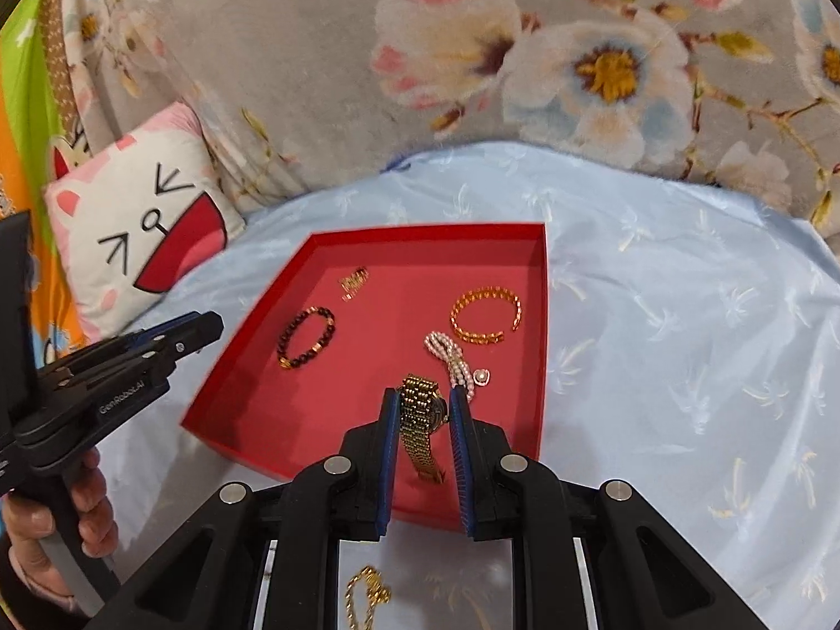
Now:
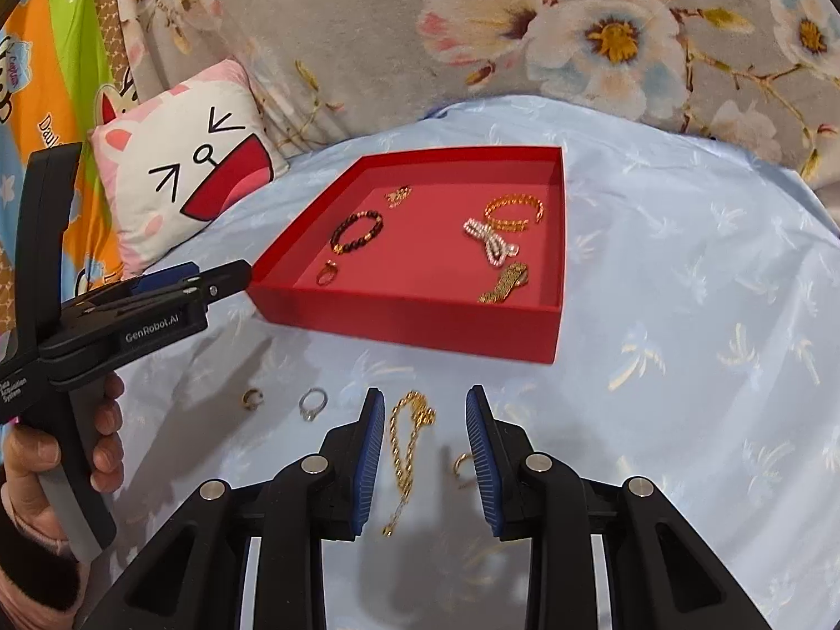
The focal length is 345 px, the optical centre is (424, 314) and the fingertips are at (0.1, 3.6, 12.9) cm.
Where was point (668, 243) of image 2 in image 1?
[667, 347]
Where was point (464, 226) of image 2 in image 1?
[425, 342]
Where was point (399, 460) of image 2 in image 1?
out of view
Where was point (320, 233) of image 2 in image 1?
[268, 336]
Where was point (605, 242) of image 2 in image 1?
[595, 357]
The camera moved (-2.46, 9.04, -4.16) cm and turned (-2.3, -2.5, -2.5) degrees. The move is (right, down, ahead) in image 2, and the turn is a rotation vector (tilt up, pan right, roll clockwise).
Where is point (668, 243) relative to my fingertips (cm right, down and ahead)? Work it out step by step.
In image 1: (667, 347)
Lens distortion: too large to triangulate
Estimated depth ≈ 24.9 cm
Right of the camera ≈ 22.0 cm
Down from the camera ≈ -6.4 cm
Offset = (right, down, depth) - fingertips = (22.0, -6.4, 24.9) - (0.1, 3.6, 12.9) = (21.9, -10.0, 12.0) cm
Between the fingers? no
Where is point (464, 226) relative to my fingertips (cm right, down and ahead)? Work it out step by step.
In image 1: (425, 342)
Lens distortion: small
Corrected for the turn = (425, 342) rotated by (2.3, 2.5, 2.5) degrees = (439, 328)
Parallax in y = 328 - 226 = 102 px
Pixels from centre = 328 - 314 = 14 px
Depth = (focal length * move down - pixels from centre * move ahead) / parallax = (345 * 9.04 - 14 * (-4.16)) / 102 = (3118.8 - (-58.24)) / 102 = 3177.04 / 102 = 31.1 cm
Right of the camera ≈ 3.7 cm
Down from the camera ≈ -8.2 cm
Offset = (right, down, depth) - fingertips = (3.7, -8.2, 31.1) - (0.1, 3.6, 12.9) = (3.6, -11.8, 18.2) cm
Between the fingers? no
